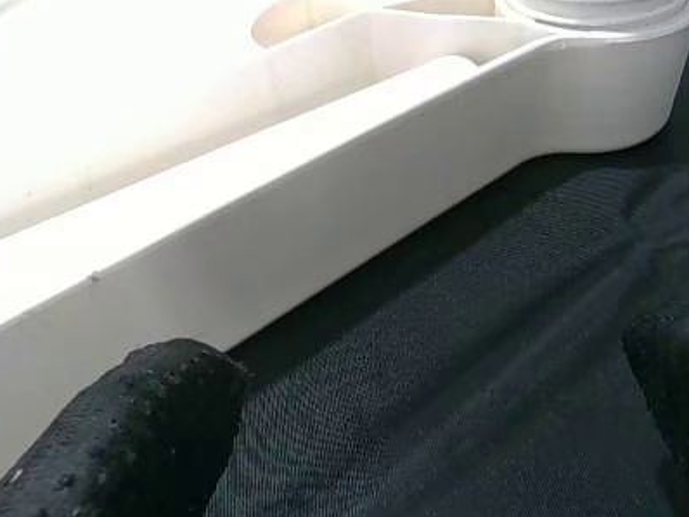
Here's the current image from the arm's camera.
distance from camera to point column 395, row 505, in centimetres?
12.1cm
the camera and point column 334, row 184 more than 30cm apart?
No
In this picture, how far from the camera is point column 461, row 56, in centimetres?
19.4cm
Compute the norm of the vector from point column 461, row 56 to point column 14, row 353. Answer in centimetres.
13.7cm
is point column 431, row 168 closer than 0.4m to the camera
Yes
